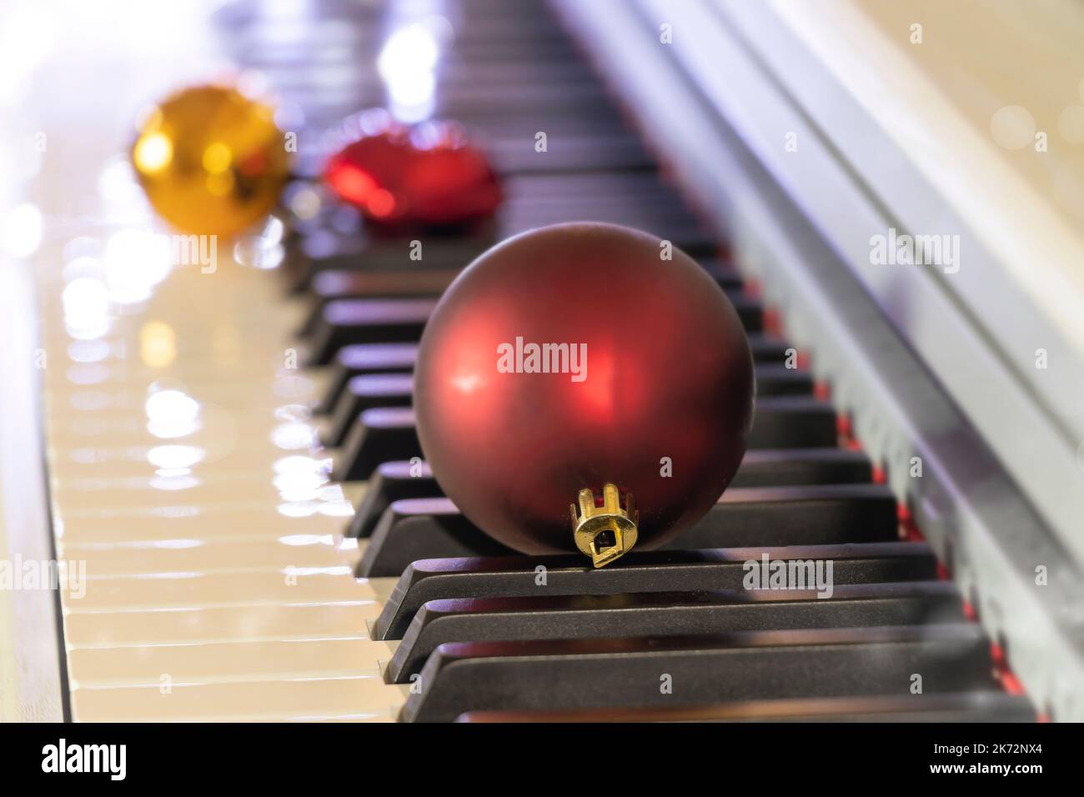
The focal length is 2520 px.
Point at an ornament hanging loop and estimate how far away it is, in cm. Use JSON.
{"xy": [605, 525], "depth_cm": 41.8}
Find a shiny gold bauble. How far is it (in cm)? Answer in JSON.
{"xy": [212, 161], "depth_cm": 62.3}
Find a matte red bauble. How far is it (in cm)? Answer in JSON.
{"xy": [584, 393], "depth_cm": 41.2}
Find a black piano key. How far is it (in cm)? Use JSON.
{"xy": [700, 671], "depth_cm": 40.3}
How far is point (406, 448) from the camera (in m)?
0.506
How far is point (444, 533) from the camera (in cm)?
45.7
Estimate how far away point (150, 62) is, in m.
0.823
